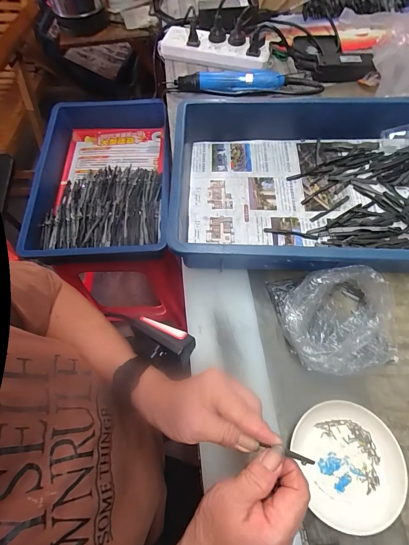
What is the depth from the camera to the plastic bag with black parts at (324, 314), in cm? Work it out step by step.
Opposite edges: (272, 302), (393, 302)
Physical span across the line of sight: about 15.3 cm
Span in the image = 393 - 272 = 121 px
Focal length: about 300 px
Depth = focal length * physical span / span in the image = 300 * 15.3 / 121 = 37.9 cm
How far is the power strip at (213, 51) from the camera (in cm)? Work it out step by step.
Opposite edges: (159, 41), (268, 58)
Physical span across the line of sight: about 23.0 cm
Span in the image = sqrt((268 - 159)^2 + (58 - 41)^2) = 110 px
Depth = focal length * physical span / span in the image = 300 * 23.0 / 110 = 62.7 cm
